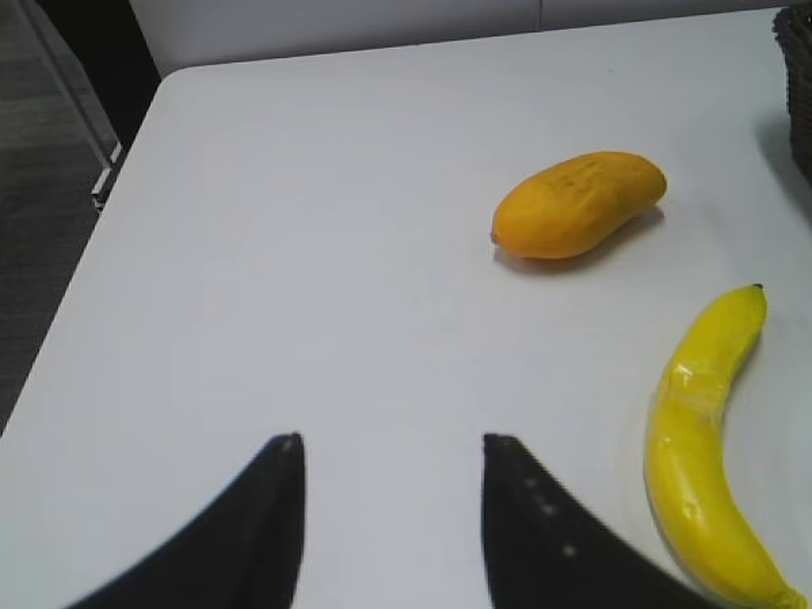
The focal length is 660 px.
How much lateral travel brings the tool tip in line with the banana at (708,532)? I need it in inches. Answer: Looks like 5.1 in to the right.
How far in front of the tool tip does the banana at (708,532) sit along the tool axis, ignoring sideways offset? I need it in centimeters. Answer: 12.5 cm in the pointing direction.
